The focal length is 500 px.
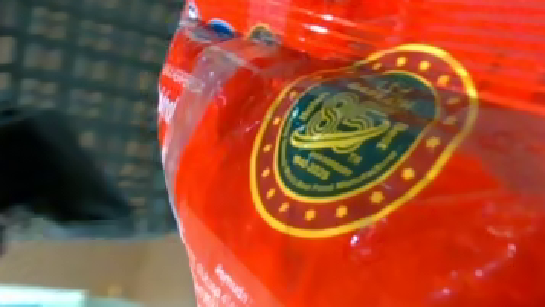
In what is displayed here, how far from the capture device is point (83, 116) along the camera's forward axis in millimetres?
546

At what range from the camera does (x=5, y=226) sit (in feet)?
0.831

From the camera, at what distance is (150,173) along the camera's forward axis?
1.920ft

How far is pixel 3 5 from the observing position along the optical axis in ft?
1.669

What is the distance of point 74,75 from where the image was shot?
0.537 m

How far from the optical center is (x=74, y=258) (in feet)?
2.583

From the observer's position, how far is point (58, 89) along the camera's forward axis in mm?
537

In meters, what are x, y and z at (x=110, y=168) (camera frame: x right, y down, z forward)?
(-0.184, 0.018, 0.567)

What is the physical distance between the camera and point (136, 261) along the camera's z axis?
0.824m

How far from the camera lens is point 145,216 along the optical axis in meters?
0.595

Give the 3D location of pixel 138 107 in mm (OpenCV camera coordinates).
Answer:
(-150, -50, 565)

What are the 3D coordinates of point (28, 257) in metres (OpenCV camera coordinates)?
(-0.379, 0.161, 0.763)

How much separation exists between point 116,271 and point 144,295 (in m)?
0.062
